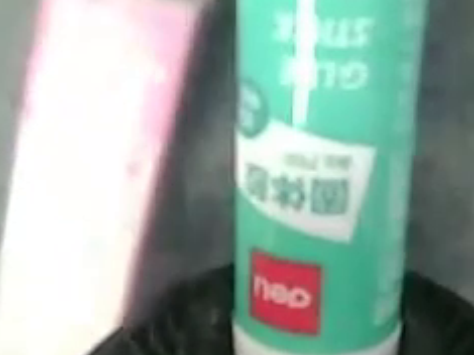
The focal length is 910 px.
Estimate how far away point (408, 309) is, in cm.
12.3
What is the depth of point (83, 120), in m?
0.107
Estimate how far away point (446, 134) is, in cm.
12.3
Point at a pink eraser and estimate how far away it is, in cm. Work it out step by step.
Location: (87, 176)
Edge pixels: (10, 184), (152, 215)
Span in pixels = √((152 - 10)² + (215 - 184)²) = 145 px
Actual span ≈ 1.7 cm
Distance from the camera = focal length × actual span / span in pixels = 910 × 1.7 / 145 = 10.7 cm
